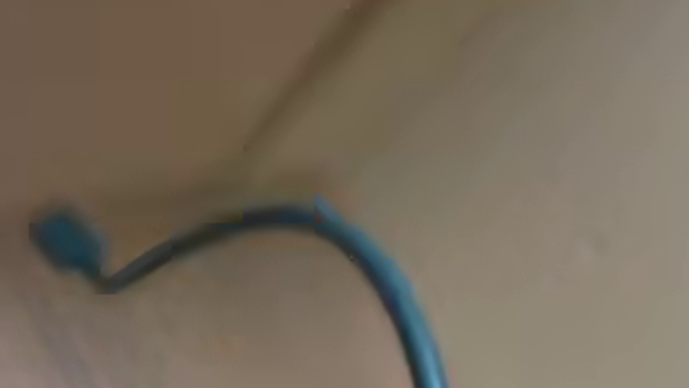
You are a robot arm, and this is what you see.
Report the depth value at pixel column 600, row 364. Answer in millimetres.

496 mm

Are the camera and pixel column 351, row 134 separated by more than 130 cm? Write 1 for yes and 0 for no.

0

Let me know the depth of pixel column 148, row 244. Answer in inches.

21.1 in

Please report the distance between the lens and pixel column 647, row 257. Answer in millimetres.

463 mm

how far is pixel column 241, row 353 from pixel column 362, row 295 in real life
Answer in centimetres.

13.9 cm

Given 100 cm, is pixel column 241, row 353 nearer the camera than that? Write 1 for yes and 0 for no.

1

